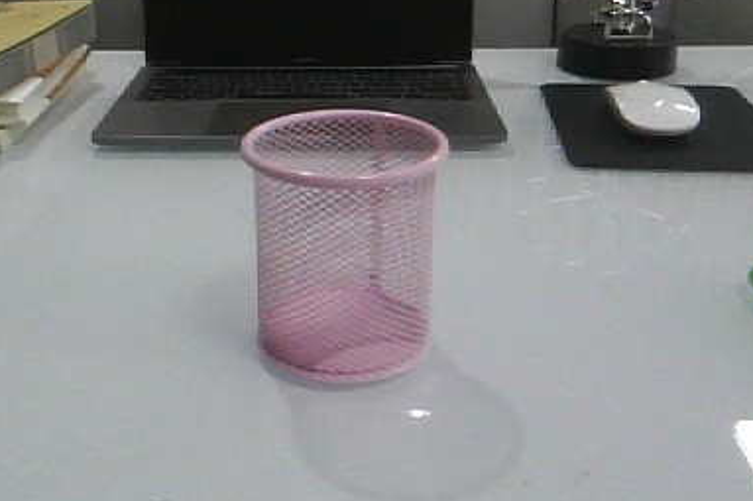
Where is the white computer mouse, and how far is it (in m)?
(643, 109), 0.705 m
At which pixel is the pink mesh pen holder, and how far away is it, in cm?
(347, 199), 38.5 cm
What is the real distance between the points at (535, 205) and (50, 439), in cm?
34.1
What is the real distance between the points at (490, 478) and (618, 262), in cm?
20.7
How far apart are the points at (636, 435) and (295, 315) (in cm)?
14.8
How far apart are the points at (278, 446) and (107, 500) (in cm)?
6.9
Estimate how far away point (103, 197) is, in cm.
62.8
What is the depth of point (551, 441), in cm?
38.8
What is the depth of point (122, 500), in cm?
35.7
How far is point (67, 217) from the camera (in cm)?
59.7
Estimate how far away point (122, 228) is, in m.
0.58
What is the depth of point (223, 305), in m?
0.50
